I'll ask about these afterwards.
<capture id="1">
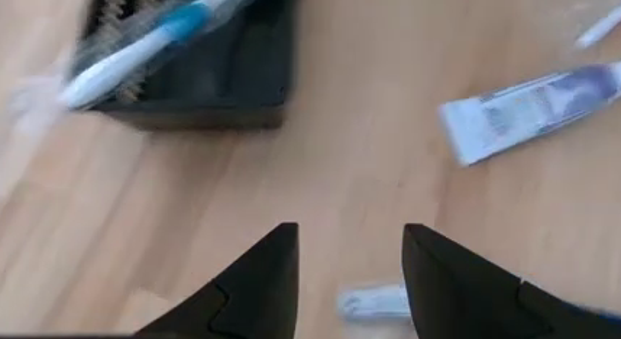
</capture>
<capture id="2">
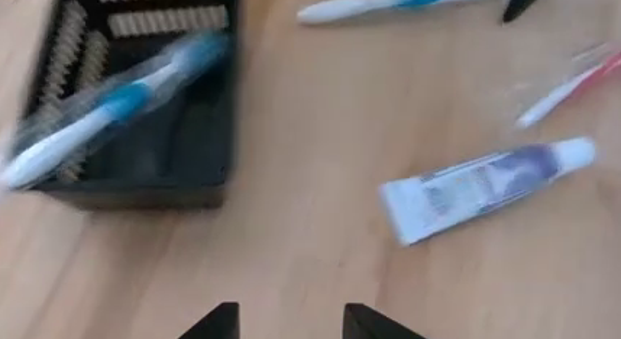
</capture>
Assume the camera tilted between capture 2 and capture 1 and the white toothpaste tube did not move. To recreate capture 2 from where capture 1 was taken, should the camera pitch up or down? up
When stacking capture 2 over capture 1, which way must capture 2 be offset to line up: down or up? up
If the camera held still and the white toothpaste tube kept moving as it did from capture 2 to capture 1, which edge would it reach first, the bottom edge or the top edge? the top edge
